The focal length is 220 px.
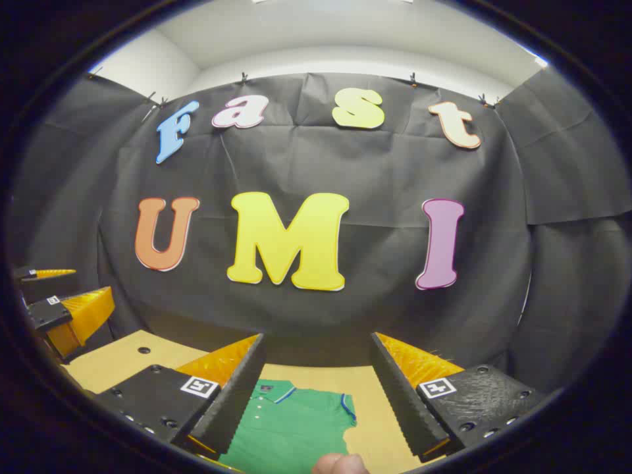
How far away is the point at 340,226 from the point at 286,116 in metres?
0.537

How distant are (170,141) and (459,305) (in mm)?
1287

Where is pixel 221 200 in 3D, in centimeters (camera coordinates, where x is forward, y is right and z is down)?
(62.8, -30.7, -13.6)

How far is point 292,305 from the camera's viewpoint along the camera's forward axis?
58.3 centimetres

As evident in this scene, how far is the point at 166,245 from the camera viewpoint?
0.596m

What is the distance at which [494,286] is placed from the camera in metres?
0.518

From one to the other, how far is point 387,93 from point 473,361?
1.310m

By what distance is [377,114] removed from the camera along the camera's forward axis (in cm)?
66.3

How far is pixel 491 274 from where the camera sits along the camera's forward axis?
525mm

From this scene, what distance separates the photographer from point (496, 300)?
1.672ft

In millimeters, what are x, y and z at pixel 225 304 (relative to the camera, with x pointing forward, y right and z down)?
(584, -284, 237)

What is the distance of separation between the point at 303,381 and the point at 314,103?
111.2 cm

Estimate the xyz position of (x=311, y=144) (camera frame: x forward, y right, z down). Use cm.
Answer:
(65.0, -1.6, -35.5)

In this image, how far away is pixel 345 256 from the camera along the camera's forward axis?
1.933 ft

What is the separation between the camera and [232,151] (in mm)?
652

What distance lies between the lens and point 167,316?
1.863 ft

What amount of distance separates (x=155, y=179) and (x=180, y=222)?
0.258 m

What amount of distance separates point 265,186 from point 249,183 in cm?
6.2
